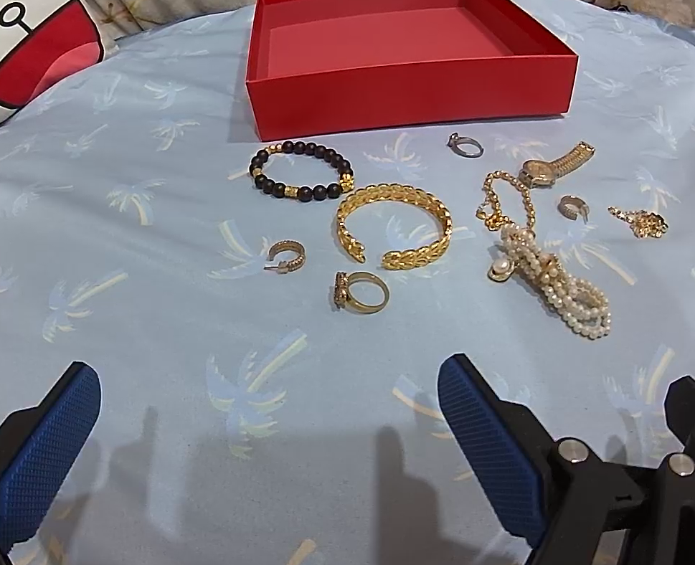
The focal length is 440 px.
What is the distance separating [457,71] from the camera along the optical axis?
0.26 m

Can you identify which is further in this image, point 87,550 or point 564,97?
point 564,97

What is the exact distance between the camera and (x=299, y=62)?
1.213ft

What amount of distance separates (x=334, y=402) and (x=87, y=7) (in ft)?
1.94

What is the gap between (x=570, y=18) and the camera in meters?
0.39

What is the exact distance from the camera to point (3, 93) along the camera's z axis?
355 millimetres

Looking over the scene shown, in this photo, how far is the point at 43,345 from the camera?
170 mm

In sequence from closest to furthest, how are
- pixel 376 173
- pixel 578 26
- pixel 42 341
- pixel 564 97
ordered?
1. pixel 42 341
2. pixel 376 173
3. pixel 564 97
4. pixel 578 26

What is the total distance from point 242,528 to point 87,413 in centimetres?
6.2

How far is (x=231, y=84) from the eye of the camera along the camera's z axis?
0.36 metres

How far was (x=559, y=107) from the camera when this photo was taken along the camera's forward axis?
291 mm

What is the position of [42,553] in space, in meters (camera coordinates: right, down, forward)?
(-0.099, 0.102, 0.106)

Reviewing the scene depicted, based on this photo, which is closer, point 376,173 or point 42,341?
point 42,341

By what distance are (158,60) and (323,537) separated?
18.59 inches

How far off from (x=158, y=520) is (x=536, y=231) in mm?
214

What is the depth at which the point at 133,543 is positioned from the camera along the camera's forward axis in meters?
0.12

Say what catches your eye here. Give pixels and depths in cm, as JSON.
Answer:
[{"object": "light-blue palm-print bedsheet", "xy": [49, 229], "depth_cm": 23.0}, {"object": "open red cardboard box", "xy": [409, 84], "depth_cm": 26.7}]

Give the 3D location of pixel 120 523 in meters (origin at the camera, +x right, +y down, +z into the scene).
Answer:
(-0.072, 0.086, 0.120)
